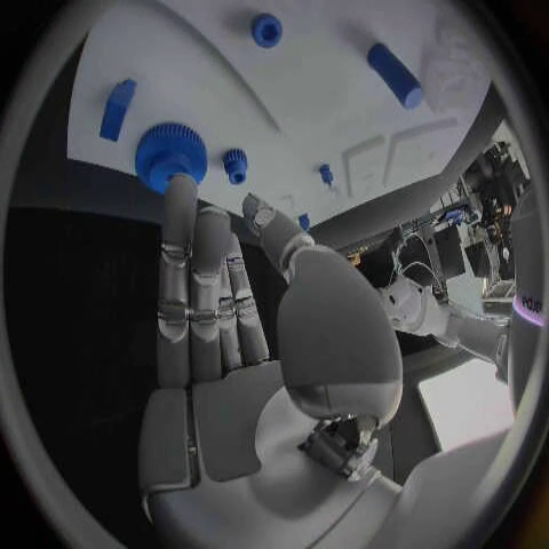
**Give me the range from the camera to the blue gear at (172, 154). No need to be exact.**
87 mm

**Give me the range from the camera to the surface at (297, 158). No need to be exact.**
145 mm

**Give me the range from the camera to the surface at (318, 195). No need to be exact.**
224 mm

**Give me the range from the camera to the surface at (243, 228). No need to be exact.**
266 mm

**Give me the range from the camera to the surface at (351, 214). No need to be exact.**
338 mm

